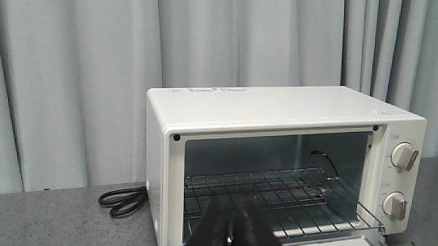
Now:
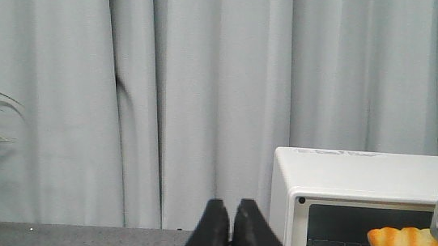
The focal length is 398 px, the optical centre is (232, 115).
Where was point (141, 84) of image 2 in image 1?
out of view
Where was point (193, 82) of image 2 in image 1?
[44, 20]
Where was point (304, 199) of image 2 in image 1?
[178, 136]
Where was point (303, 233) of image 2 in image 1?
[180, 170]
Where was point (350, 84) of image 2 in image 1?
[220, 21]
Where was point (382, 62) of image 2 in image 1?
out of view
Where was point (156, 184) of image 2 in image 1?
[11, 142]
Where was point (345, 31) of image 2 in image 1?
out of view
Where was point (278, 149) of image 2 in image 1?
[149, 90]
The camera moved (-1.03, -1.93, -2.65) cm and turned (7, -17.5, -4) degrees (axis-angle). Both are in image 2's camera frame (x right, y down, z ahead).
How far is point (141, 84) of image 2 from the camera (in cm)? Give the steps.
Same point in image 1: out of view, so can't triangulate
Estimated depth ≈ 73.4 cm
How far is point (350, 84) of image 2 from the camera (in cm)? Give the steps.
Same point in image 1: (220, 21)
Lens distortion: small
With the camera's turn undone = (220, 21) rotated by (-7, 17.5, 4) degrees = (349, 72)
Disparity in y = 72 - 84 = -12 px
Pixels from centre = 72 - 115 = -43 px
Depth = (focal length · move down - pixels from centre · move ahead) / disparity = (398 · (-1.93) - (-43) · (-2.65)) / (-12) = (-768.14 - 113.95) / (-12) = -882.09 / (-12) = 73.5 cm
